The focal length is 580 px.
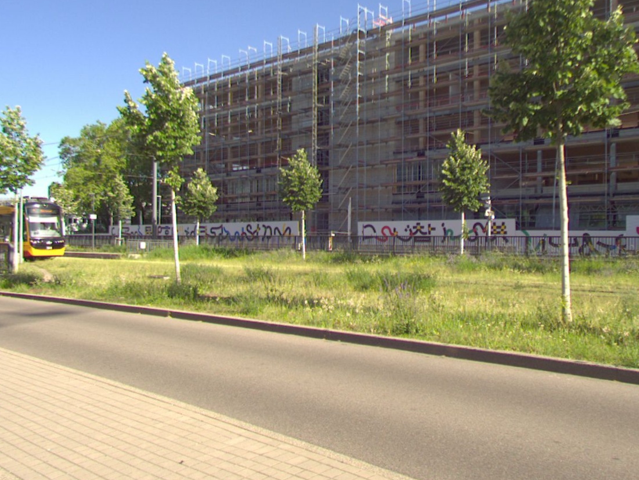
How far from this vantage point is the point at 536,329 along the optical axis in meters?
8.25

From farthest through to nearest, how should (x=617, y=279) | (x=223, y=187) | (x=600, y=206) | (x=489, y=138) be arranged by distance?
1. (x=223, y=187)
2. (x=489, y=138)
3. (x=600, y=206)
4. (x=617, y=279)

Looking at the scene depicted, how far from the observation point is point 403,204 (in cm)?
5049

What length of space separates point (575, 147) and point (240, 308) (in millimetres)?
37499

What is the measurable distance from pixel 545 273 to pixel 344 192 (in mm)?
35987

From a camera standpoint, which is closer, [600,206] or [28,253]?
[28,253]

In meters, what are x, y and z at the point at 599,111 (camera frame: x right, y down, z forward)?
(4.18, -1.86, 8.45)

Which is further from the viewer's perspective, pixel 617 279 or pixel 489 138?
pixel 489 138

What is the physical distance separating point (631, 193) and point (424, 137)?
17.0m

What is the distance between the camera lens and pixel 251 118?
70.0 meters

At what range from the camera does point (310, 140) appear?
6052cm

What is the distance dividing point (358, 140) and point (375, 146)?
7.53 feet

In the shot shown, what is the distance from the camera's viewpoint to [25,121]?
22043 mm

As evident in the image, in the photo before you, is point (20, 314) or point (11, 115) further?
point (11, 115)

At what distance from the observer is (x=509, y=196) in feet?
151

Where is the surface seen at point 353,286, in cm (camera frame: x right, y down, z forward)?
(96, 123, 1603)

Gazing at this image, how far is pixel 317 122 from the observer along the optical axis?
61.0m

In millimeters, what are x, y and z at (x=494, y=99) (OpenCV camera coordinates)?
(2840, -2220, 9262)

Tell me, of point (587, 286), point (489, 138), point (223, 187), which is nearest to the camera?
point (587, 286)

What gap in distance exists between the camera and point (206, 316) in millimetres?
10219

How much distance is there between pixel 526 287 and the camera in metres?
17.2

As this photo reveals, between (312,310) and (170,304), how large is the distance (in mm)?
3402

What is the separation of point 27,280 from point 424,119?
3894 cm
